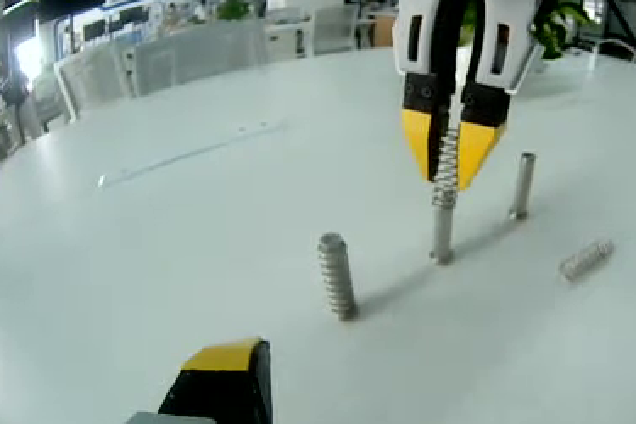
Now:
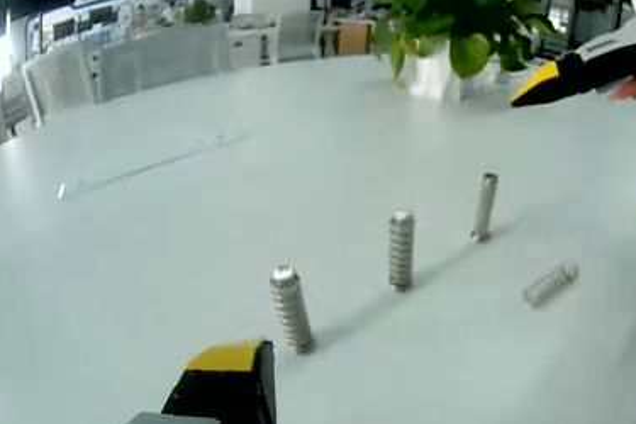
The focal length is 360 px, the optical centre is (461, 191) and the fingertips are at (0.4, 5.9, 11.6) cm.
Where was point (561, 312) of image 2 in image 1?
[594, 289]
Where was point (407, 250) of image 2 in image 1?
[448, 225]
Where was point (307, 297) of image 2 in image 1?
[352, 266]
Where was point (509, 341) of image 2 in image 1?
[544, 314]
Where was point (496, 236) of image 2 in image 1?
[533, 214]
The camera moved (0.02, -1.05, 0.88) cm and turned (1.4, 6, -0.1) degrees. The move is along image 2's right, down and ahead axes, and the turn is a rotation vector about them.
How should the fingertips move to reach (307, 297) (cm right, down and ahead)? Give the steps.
In image 1: (352, 266)
Lens distortion: too large to triangulate
Depth by eye: about 21.5 cm
Right of the camera: about -10.1 cm
Down from the camera: about 7.0 cm
From the fingertips = (right, down, depth) - fingertips = (-10.1, 7.0, 21.5) - (0.4, 5.9, 11.6) = (-10.5, 1.1, 9.9) cm
If I closed now, would that point be between the fingertips? no
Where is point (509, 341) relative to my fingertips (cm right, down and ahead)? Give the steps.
In image 1: (544, 314)
Lens distortion: too large to triangulate
Depth by eye: about 20.5 cm
Right of the camera: about 3.0 cm
Down from the camera: about 9.2 cm
From the fingertips = (right, down, depth) - fingertips = (3.0, 9.2, 20.5) - (0.4, 5.9, 11.6) = (2.6, 3.3, 8.9) cm
If I closed now, would that point be between the fingertips? no
